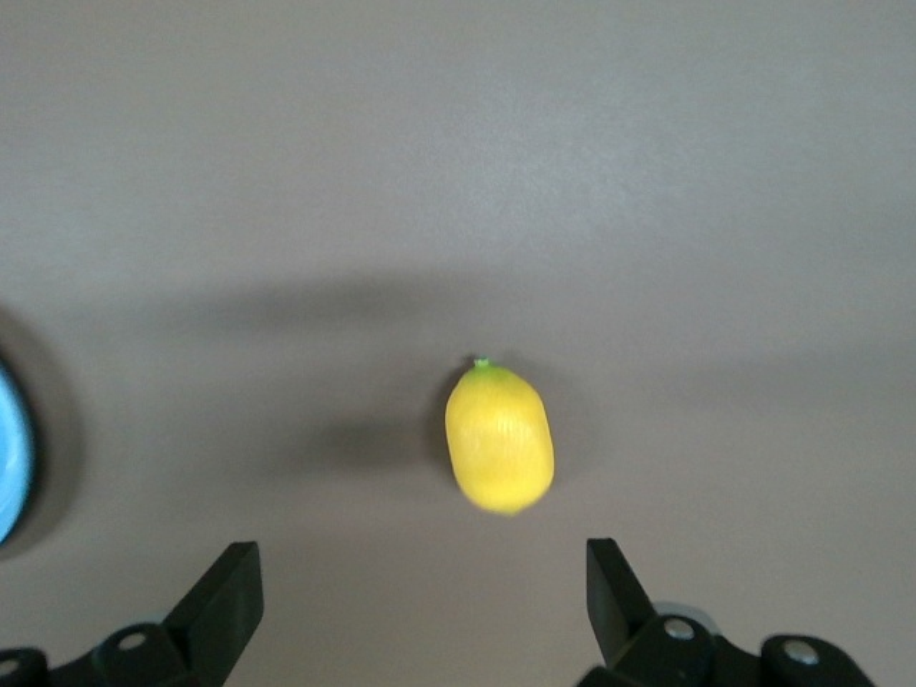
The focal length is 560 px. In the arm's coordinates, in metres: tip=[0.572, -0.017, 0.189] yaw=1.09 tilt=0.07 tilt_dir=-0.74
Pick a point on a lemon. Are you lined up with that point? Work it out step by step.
Lemon: pixel (497, 432)
Going straight down, the gripper lands at: (445, 395)
Error right in the picture ≈ 0.028 m
Error up in the picture ≈ -0.013 m
Picture right, in the arm's axes = (cos(yaw), sin(yaw)) = (cos(1.09), sin(1.09)) = (0.462, 0.887)
Picture up, in the arm's axes = (-sin(yaw), cos(yaw)) = (-0.887, 0.462)
Move = error right × picture right + error up × picture up = 0.028 × (0.462, 0.887) + (-0.013) × (-0.887, 0.462) = (0.024, 0.019) m
Target = tip + move = (0.572, -0.017) + (0.024, 0.019) = (0.596, 0.002) m
Length of the move = √(0.024² + 0.019²) = 0.031 m
Lined up (within 0.02 m)? 0.031 ≥ 0.02, so no
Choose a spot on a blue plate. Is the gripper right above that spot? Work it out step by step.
Blue plate: pixel (17, 440)
Going straight down, the gripper lands at: (445, 395)
Error right in the picture ≈ -0.274 m
Error up in the picture ≈ -0.032 m
Picture right, in the arm's axes = (cos(yaw), sin(yaw)) = (cos(1.09), sin(1.09)) = (0.462, 0.887)
Picture up, in the arm's axes = (-sin(yaw), cos(yaw)) = (-0.887, 0.462)
Move = error right × picture right + error up × picture up = -0.274 × (0.462, 0.887) + (-0.032) × (-0.887, 0.462) = (-0.098, -0.258) m
Target = tip + move = (0.572, -0.017) + (-0.098, -0.258) = (0.474, -0.275) m
Length of the move = √((-0.098)² + (-0.258)²) = 0.276 m
Lined up (within 0.02 m)? 0.276 ≥ 0.02, so no
